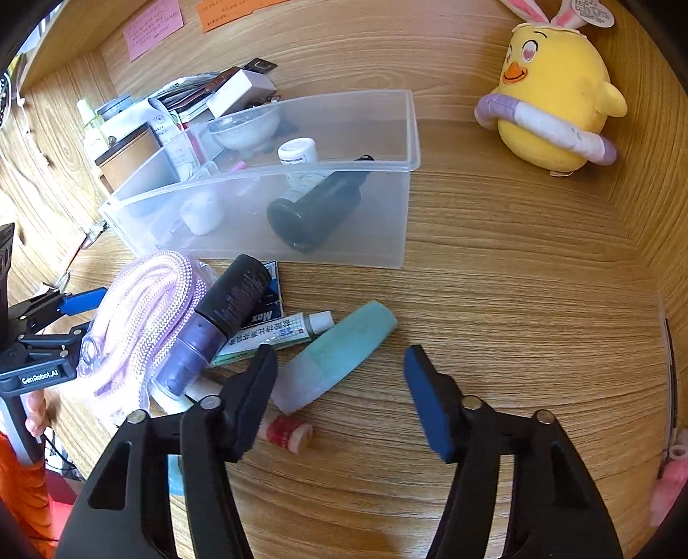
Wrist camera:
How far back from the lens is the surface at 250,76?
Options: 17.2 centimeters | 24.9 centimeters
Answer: 24.9 centimeters
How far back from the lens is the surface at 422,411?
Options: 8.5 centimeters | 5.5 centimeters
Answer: 8.5 centimeters
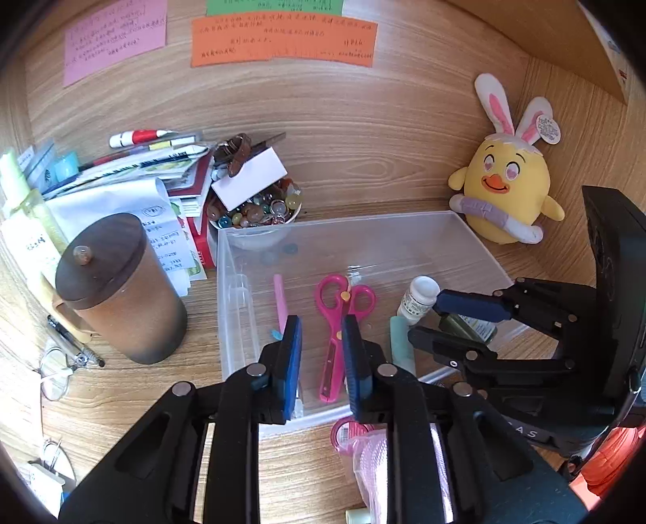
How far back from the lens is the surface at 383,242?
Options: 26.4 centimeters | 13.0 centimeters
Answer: 26.4 centimeters
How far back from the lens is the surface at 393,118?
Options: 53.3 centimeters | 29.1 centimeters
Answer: 29.1 centimeters
